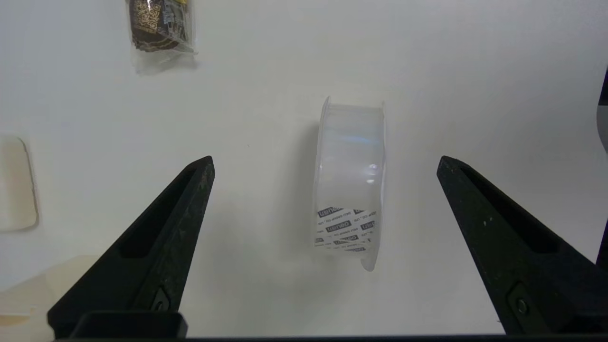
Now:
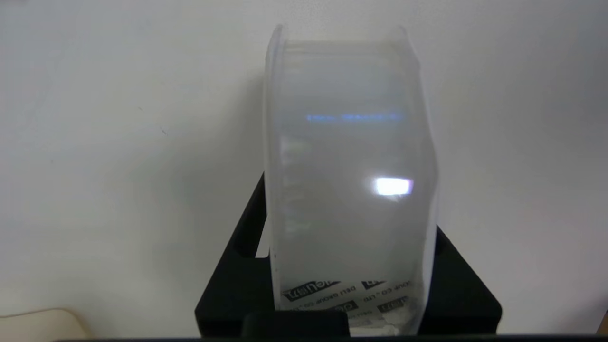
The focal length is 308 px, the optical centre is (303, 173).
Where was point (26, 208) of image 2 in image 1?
[148, 184]
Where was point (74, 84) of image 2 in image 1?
[201, 113]
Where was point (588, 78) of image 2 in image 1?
[528, 150]
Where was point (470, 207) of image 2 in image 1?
[444, 234]
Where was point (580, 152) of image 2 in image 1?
[529, 204]
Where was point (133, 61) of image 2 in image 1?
[236, 104]
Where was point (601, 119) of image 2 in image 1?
[542, 181]
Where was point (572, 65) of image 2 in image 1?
[515, 140]
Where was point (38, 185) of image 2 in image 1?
[160, 170]
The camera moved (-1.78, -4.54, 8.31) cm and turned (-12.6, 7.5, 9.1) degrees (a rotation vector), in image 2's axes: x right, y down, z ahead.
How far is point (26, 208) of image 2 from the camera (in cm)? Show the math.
Match in image 1: (148, 184)
Lens distortion: small
Corrected for the turn = (148, 184) rotated by (12.6, -7.5, -9.1) degrees = (91, 144)
Disparity in x = 91 - 26 = 65 px
Pixels from centre = 91 - 303 = -212 px
Depth = (focal length · move right - pixels from centre · move ahead) / disparity = (308 · (-1.78) - (-212) · 8.31) / 65 = (-548.24 - (-1761.72)) / 65 = 1213.48 / 65 = 18.7 cm
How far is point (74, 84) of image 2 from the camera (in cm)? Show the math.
Match in image 1: (201, 113)
Lens distortion: small
Corrected for the turn = (201, 113) rotated by (12.6, -7.5, -9.1) degrees = (130, 56)
Disparity in x = 130 - 74 = 56 px
Pixels from centre = 130 - 303 = -173 px
Depth = (focal length · move right - pixels from centre · move ahead) / disparity = (308 · (-1.78) - (-173) · 8.31) / 56 = (-548.24 - (-1437.63)) / 56 = 889.39 / 56 = 15.9 cm
